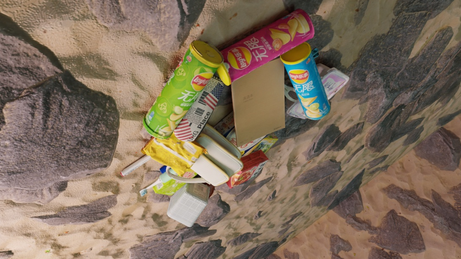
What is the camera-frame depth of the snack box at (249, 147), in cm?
107.7
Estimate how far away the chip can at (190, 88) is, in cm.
78.2
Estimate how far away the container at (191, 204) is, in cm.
117.8
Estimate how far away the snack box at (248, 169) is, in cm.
120.0
